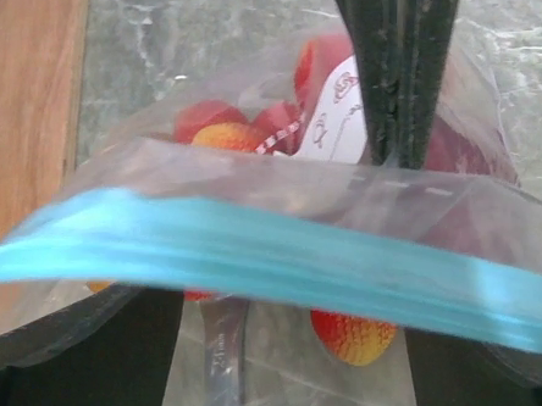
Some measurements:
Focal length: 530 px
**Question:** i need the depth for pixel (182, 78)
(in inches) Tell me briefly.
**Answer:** Looks like 14.6 inches.

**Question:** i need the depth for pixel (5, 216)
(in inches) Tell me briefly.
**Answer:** Looks like 13.0 inches.

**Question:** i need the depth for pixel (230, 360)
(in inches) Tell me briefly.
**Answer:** Looks like 10.3 inches.

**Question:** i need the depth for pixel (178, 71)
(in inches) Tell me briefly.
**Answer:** Looks like 14.8 inches.

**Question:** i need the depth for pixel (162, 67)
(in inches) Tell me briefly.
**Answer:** Looks like 15.1 inches.

